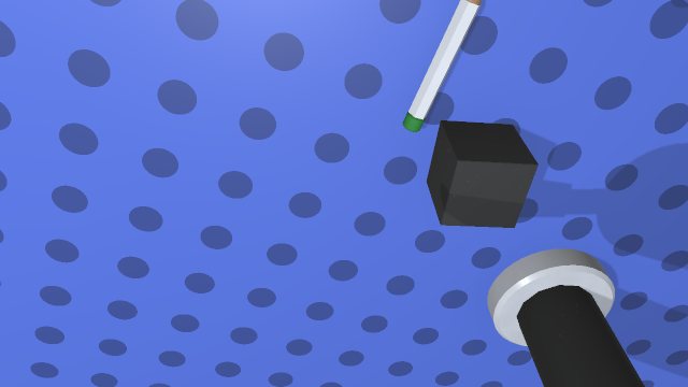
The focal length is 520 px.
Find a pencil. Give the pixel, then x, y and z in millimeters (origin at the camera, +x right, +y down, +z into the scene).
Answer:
(441, 63), at (52, -69, 278)

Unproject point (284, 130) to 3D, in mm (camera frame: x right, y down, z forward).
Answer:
(-35, -37, 308)

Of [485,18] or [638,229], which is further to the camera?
[638,229]

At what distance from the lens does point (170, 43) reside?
0.897 feet

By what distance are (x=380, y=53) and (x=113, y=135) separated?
0.524ft

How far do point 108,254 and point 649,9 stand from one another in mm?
360

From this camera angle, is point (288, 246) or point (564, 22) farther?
point (288, 246)

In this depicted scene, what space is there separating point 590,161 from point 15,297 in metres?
0.41

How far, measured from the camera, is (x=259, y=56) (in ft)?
0.92

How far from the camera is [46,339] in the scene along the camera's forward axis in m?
0.40

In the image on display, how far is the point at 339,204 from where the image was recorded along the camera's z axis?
34.3 cm

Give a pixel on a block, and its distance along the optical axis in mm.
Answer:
[479, 174], 280 mm

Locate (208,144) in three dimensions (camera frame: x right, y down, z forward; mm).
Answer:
(-80, -29, 310)

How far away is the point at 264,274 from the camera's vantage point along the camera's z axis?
377mm

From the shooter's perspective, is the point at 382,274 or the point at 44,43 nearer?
the point at 44,43

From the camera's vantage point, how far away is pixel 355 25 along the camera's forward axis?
0.27 meters

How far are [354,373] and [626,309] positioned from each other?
9.04 inches

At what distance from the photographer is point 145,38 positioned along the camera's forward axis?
0.889 ft

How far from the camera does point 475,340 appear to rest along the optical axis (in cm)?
43.6
